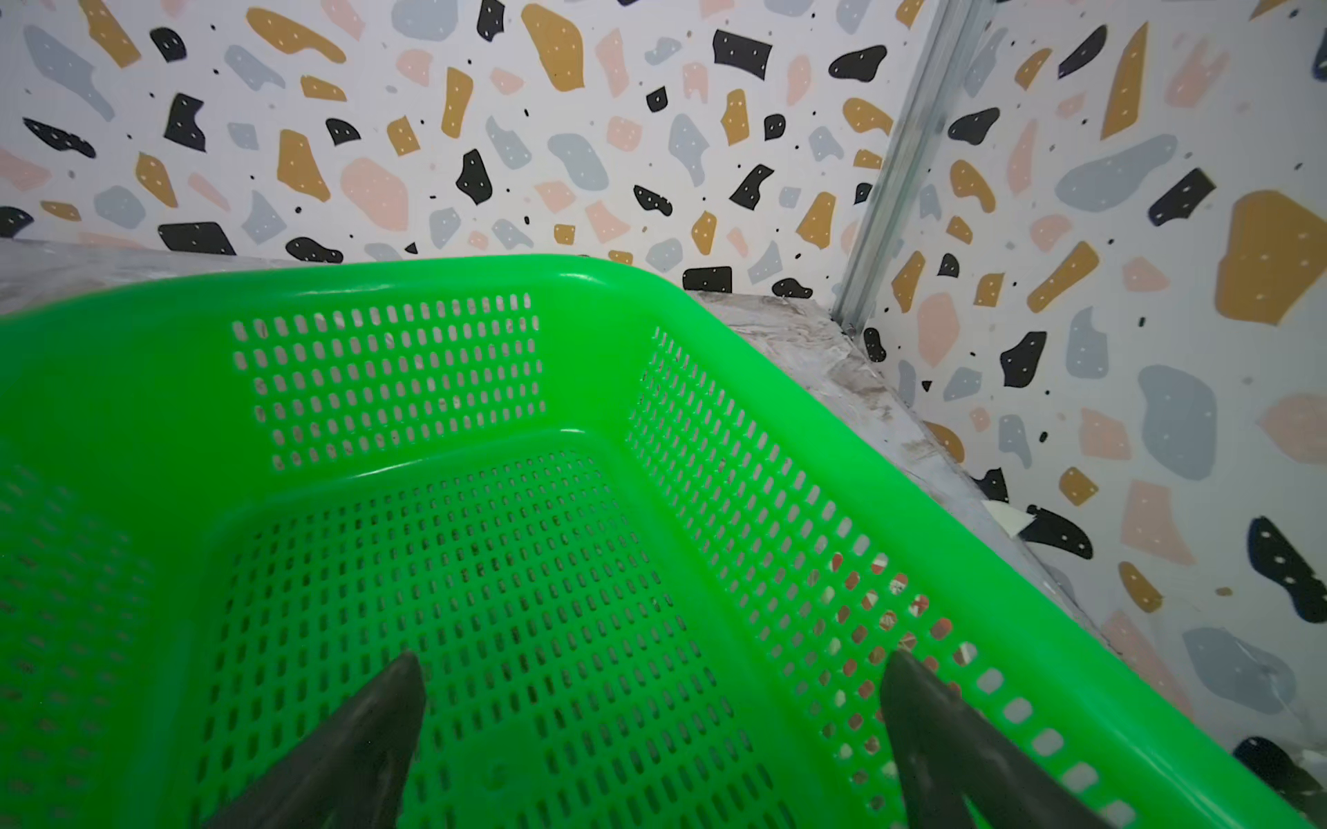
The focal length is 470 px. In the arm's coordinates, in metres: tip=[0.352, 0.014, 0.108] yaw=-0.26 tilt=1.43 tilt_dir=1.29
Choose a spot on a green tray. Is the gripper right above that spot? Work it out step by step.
Green tray: at (486, 464)
Where the gripper would land: below the picture
Error right in the picture ≈ -0.081 m
Error up in the picture ≈ 0.149 m
Picture right, in the arm's axes = (cos(yaw), sin(yaw)) = (cos(-0.26), sin(-0.26)) = (0.966, -0.257)
Picture up, in the arm's axes = (-sin(yaw), cos(yaw)) = (0.257, 0.966)
Move = error right × picture right + error up × picture up = -0.081 × (0.966, -0.257) + 0.149 × (0.257, 0.966) = (-0.040, 0.165) m
Target = tip + move = (0.352, 0.014) + (-0.040, 0.165) = (0.312, 0.179) m
Distance to move = √((-0.040)² + 0.165²) = 0.170 m
Lined up (within 0.02 m)? 0.170 ≥ 0.02, so no
